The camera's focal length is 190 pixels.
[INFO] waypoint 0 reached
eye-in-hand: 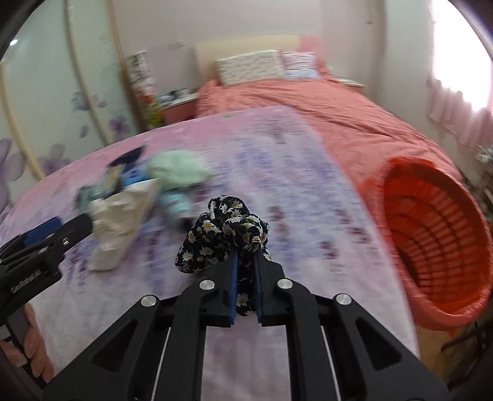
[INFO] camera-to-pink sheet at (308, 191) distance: 0.20 m
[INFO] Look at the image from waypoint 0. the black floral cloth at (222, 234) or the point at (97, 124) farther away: the point at (97, 124)
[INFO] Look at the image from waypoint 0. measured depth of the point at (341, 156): 0.65 m
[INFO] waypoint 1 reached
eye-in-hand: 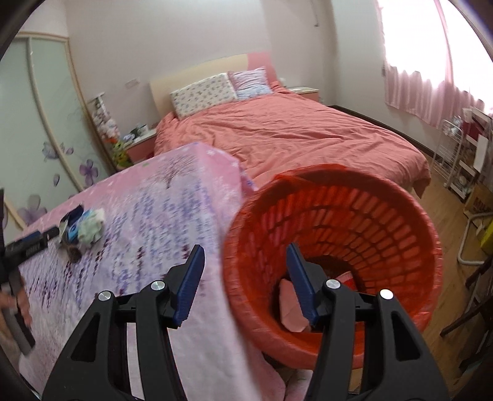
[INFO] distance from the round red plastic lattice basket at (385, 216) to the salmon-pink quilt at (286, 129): 0.93 m
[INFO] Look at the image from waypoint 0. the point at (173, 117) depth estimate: 1.74 m
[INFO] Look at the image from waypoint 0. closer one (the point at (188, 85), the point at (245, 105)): the point at (245, 105)
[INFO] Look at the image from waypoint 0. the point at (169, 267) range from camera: 0.15 m
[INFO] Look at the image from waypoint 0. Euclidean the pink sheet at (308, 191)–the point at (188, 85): 2.22 m
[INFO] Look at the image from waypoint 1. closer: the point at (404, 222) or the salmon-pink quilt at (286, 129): the point at (404, 222)
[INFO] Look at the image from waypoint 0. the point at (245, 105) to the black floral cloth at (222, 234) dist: 1.26 m
